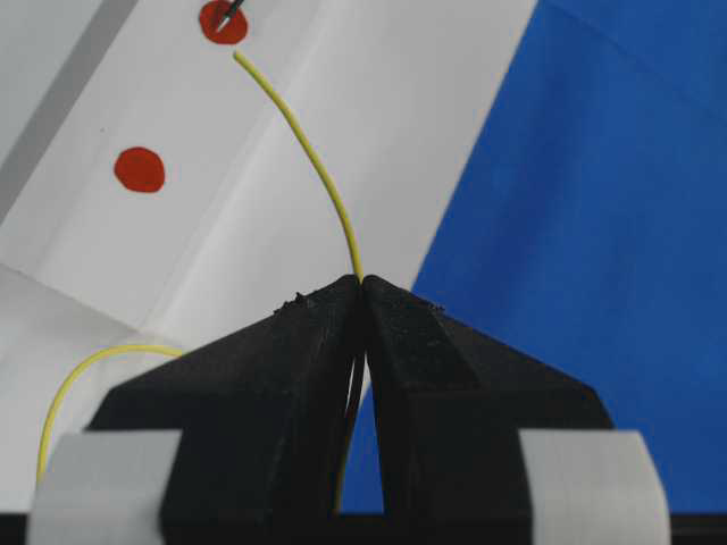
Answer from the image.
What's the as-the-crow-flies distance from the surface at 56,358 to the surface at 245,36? About 129 mm.
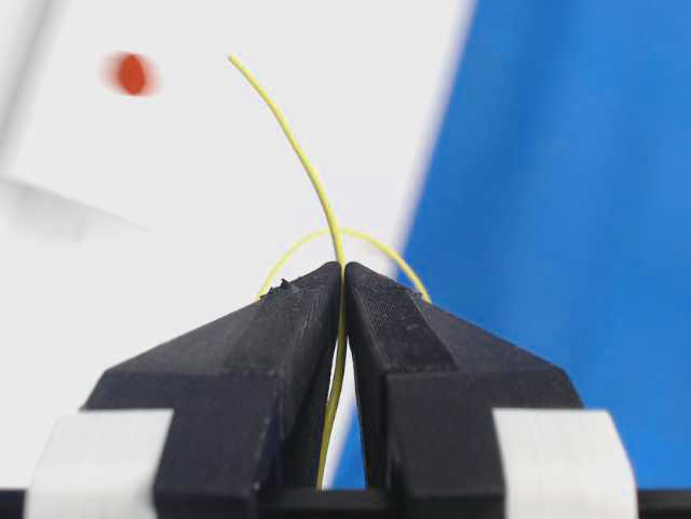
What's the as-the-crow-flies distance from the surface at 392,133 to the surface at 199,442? About 225 mm.
